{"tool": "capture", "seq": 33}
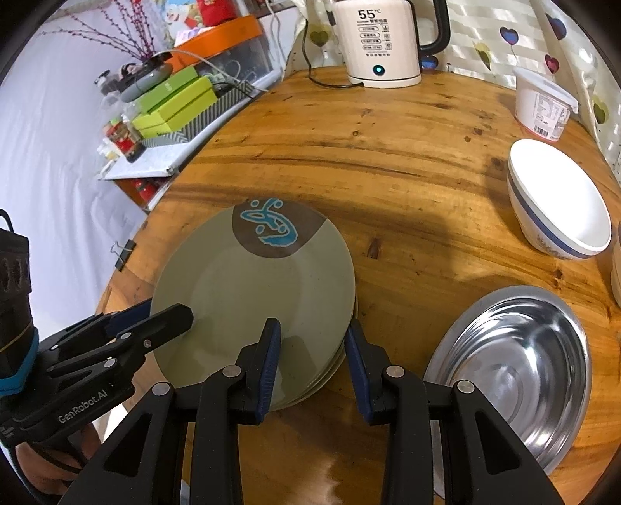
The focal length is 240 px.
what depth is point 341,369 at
14.5 cm or so.

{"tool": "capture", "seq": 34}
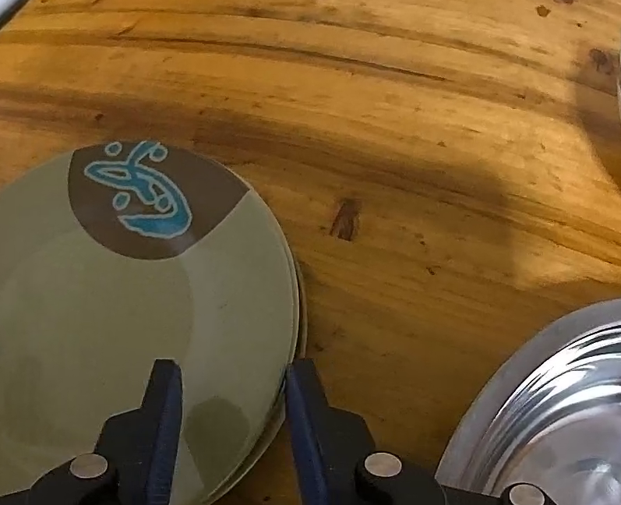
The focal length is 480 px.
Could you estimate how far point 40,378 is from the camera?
It's about 13.8 cm away.

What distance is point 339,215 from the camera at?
About 18.7 cm from the camera.

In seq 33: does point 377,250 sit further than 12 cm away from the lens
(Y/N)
Y.

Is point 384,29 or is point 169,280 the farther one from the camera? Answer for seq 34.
Point 384,29, it's more distant.

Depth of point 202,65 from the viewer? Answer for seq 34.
About 24.3 cm from the camera.

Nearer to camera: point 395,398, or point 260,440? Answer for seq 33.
Point 395,398.

